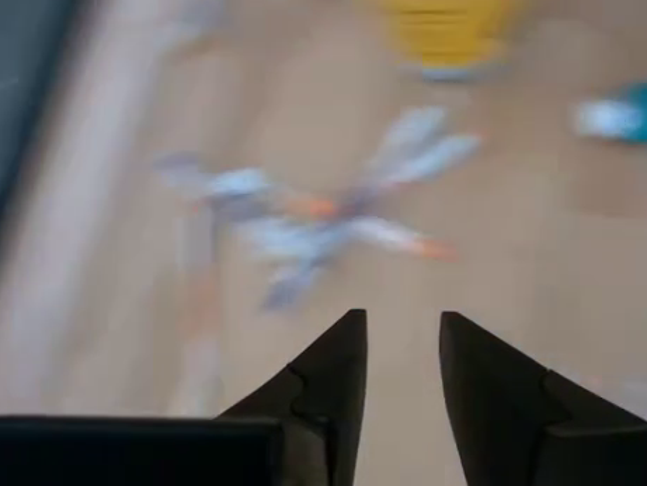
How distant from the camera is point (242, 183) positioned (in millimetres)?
382

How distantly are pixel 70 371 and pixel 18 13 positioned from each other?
0.376 m

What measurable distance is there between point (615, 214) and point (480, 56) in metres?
0.137

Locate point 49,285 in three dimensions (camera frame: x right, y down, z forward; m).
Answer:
(-0.254, 0.040, 0.440)

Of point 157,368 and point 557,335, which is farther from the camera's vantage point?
point 157,368

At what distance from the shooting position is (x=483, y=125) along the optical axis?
31.7 cm

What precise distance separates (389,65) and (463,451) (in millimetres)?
326

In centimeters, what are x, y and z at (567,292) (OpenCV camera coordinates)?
(15.6, 3.2, 27.7)

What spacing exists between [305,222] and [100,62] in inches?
11.46

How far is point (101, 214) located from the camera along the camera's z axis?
43.4 centimetres

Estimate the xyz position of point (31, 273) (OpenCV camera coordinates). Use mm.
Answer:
(-277, 29, 452)

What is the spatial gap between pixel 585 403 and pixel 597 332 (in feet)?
0.815

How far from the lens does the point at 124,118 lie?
0.447 metres

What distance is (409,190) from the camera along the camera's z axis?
329 mm

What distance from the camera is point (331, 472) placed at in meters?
0.061

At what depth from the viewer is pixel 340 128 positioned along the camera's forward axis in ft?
1.181

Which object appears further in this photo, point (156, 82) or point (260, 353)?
point (156, 82)

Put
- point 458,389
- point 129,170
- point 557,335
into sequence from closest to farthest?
point 458,389, point 557,335, point 129,170

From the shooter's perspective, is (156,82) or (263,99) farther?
(156,82)

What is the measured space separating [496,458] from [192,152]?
38.5 centimetres

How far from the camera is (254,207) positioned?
1.229 feet

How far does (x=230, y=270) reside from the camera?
372 millimetres

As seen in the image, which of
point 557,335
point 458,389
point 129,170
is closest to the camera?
point 458,389
